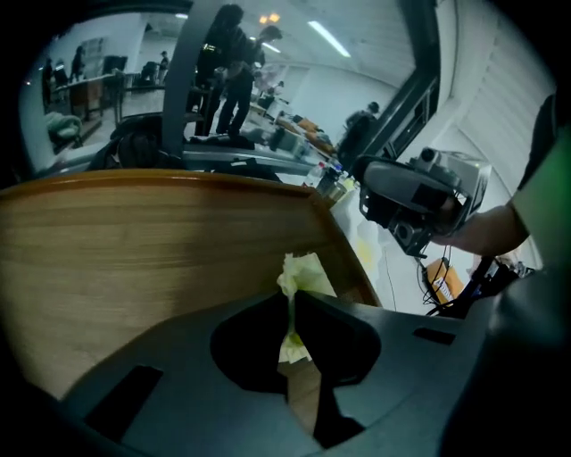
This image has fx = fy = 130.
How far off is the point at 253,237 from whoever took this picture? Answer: Around 5.0 inches.
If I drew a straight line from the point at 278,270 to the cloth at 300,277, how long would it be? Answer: Around 0.9 inches.
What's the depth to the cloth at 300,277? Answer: Around 4.2 inches.
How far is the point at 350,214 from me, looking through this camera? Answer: Around 29.2 inches.
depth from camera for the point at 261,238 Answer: Around 5.2 inches.
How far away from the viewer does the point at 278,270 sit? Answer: Around 4.7 inches.
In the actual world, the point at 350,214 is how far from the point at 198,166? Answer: Around 32.3 inches.
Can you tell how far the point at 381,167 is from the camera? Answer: Around 3.5 inches.
